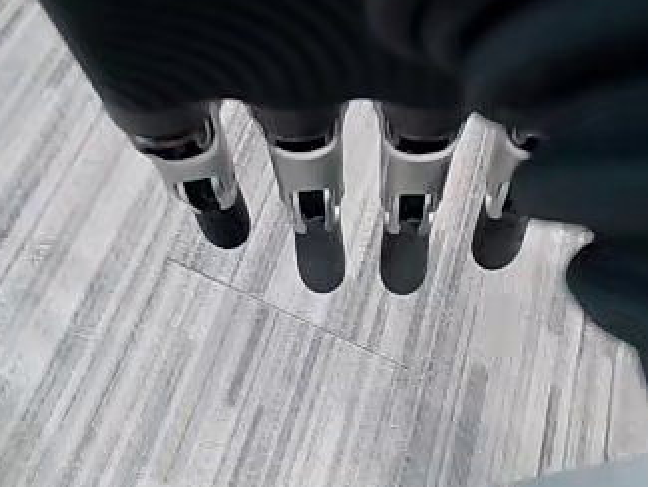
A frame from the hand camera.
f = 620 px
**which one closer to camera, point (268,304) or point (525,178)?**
Point (525,178).

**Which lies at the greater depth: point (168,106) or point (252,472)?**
Point (252,472).

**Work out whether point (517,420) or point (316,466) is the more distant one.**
Point (517,420).

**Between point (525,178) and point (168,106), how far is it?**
Approximately 0.059 m.

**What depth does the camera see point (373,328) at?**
Approximately 0.652 m.

